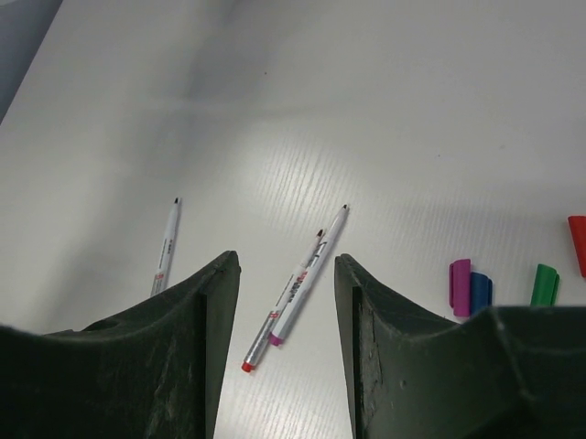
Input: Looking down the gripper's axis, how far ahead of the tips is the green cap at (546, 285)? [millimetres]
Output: 35 millimetres forward.
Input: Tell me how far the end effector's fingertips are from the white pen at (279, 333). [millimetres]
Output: Around 165 millimetres to the white pen at (279, 333).
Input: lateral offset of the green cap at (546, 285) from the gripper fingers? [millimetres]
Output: 169 millimetres to the right, roughly.
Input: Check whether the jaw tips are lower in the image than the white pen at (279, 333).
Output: No.
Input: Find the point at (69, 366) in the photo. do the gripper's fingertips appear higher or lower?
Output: The gripper's fingertips are higher in the photo.
